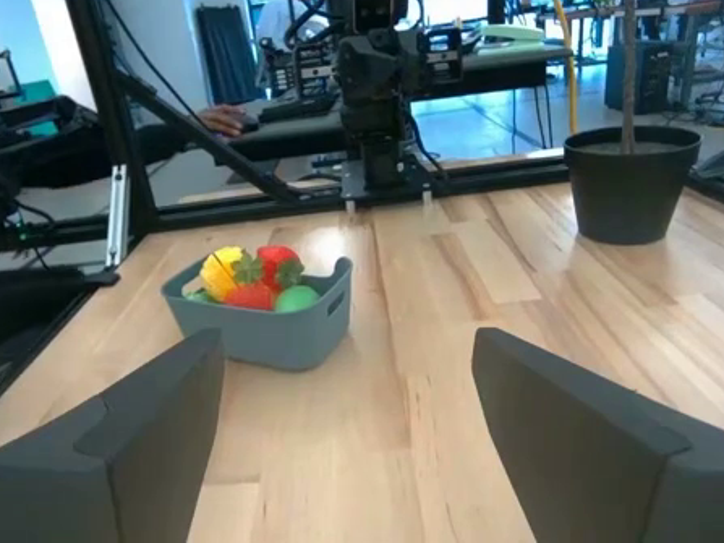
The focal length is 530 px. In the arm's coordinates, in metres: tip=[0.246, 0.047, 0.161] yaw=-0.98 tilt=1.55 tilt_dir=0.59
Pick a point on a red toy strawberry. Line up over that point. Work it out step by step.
Red toy strawberry: pixel (284, 268)
Spot straight below the gripper: below the image
Gap right in the image ≈ -0.047 m
Gap up in the image ≈ 0.306 m
Image right, in the arm's axes = (cos(yaw), sin(yaw)) = (cos(-0.98), sin(-0.98)) = (0.557, -0.830)
Image up, in the arm's axes = (-sin(yaw), cos(yaw)) = (0.830, 0.557)
Move = gap right * image right + gap up * image up = -0.047 * (0.557, -0.830) + 0.306 * (0.830, 0.557) = (0.228, 0.209) m
New position = tip + move = (0.246, 0.047) + (0.228, 0.209) = (0.474, 0.256) m
Distance to move = sqrt(0.228^2 + 0.209^2) = 0.309 m
Lined up before moving (within 0.02 m)? 0.309 >= 0.02, so no
